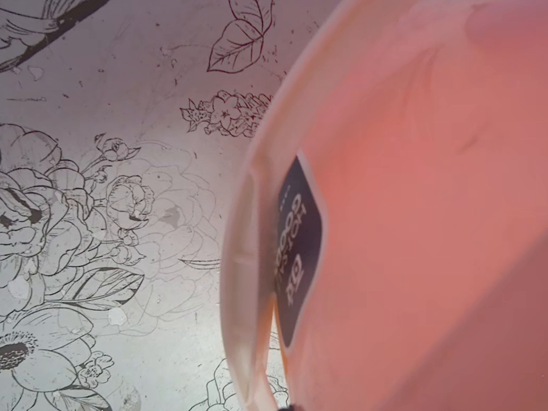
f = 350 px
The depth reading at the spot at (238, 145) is 0.243 metres.
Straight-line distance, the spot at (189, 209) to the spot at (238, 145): 0.050 metres.
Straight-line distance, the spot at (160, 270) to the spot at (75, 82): 0.116 metres.
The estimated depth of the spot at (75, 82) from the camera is 0.229 metres.
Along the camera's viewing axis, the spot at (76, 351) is 0.244 metres out.
